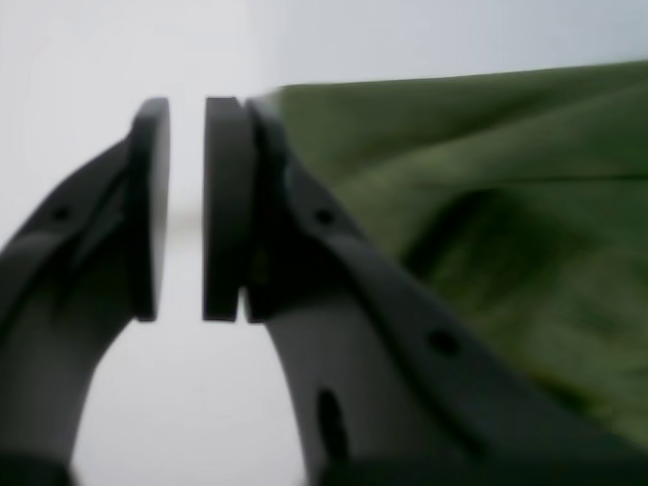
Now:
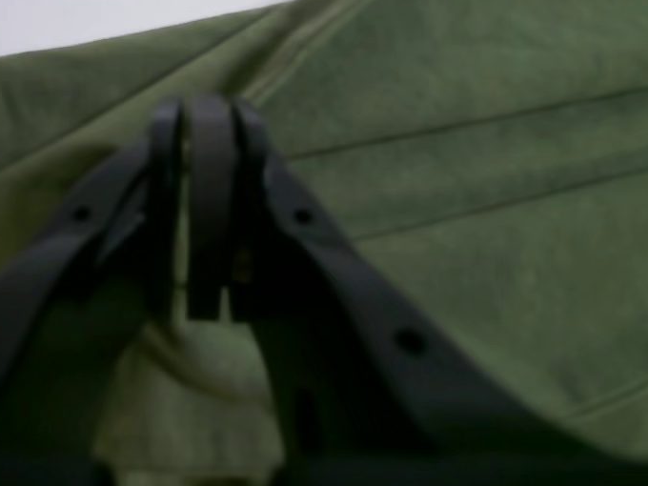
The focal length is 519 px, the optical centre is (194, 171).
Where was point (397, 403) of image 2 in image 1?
on the gripper
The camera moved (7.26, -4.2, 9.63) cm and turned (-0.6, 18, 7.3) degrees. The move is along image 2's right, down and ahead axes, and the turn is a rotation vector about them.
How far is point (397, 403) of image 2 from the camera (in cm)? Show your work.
Match in image 1: it moves with the camera, so can't triangulate
Depth by eye ≈ 5.6 cm
